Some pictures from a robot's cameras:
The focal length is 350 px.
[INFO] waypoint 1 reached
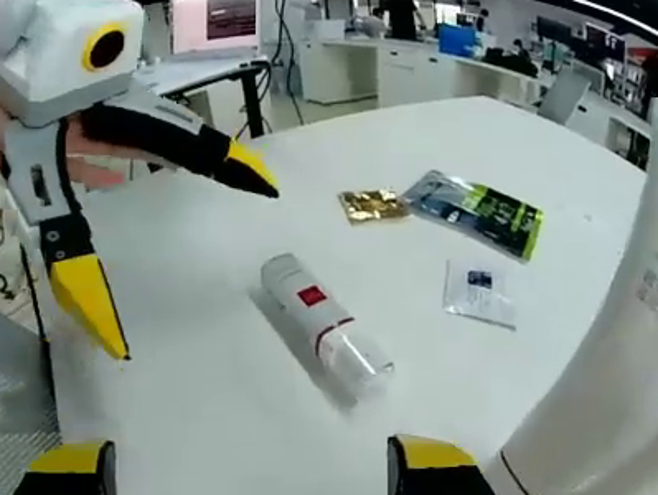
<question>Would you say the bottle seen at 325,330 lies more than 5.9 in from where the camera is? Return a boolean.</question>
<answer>true</answer>
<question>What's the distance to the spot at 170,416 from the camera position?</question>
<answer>~7.0 in</answer>
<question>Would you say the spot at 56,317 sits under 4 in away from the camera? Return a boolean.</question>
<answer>false</answer>
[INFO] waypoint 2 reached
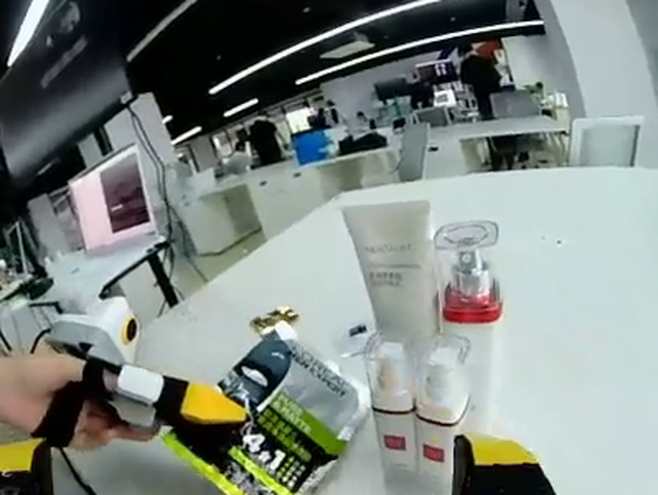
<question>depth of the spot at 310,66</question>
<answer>~213.3 in</answer>
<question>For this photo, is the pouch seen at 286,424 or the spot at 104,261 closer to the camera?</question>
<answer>the pouch seen at 286,424</answer>
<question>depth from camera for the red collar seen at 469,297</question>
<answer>~7.5 in</answer>
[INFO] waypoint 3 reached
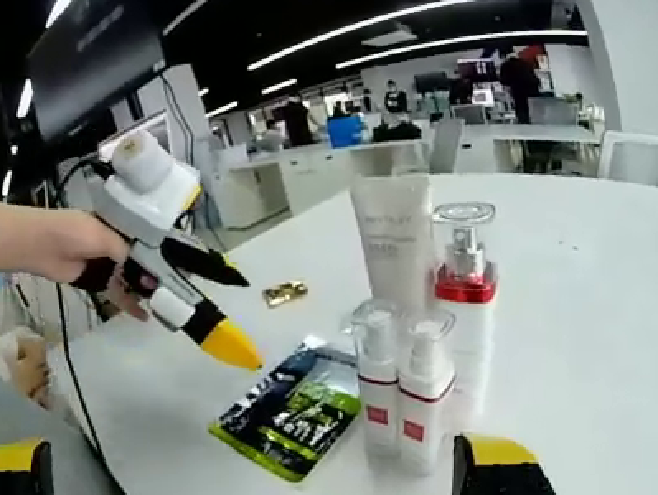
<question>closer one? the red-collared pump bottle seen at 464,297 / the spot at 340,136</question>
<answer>the red-collared pump bottle seen at 464,297</answer>
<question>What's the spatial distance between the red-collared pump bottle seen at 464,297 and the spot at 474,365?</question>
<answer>~1.9 in</answer>
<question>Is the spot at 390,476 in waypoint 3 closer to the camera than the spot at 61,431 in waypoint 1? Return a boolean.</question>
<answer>false</answer>
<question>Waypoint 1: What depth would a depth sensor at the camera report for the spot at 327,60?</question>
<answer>~131.2 in</answer>
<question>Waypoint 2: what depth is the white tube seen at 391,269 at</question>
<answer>~8.5 in</answer>
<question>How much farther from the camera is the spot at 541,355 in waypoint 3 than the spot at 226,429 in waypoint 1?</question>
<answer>4.4 in</answer>
